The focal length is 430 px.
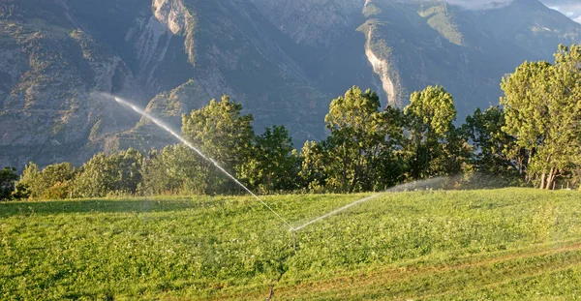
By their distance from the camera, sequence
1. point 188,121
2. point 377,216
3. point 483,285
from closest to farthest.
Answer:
point 483,285, point 377,216, point 188,121

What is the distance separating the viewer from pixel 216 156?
162 ft

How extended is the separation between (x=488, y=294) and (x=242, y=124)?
3548 centimetres

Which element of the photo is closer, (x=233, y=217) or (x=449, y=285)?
(x=449, y=285)

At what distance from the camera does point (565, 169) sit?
41312 mm

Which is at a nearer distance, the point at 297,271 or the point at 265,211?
the point at 297,271

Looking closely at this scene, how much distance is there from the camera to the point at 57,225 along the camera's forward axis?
81.9 feet

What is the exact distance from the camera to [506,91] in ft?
148

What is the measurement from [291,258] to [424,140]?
37.2m

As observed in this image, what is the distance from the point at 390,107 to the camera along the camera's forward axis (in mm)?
50562

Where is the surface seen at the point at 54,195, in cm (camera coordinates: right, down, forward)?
(-3175, 600, 5769)

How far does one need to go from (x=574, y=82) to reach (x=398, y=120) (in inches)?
704

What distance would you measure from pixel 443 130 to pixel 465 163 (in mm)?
10737

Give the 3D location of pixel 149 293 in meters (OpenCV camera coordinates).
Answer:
(-5.79, 5.89, 17.59)

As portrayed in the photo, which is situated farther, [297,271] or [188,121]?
[188,121]

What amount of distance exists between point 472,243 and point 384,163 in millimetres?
33143

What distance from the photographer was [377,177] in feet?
185

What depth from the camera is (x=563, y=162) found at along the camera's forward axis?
126 feet

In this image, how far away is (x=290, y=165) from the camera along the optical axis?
52.5m

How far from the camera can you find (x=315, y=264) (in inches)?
793

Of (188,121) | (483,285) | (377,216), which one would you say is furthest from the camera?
(188,121)

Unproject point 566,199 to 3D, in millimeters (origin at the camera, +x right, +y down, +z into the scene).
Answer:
(19973, 3568, 30953)

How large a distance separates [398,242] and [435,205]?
8.60 m
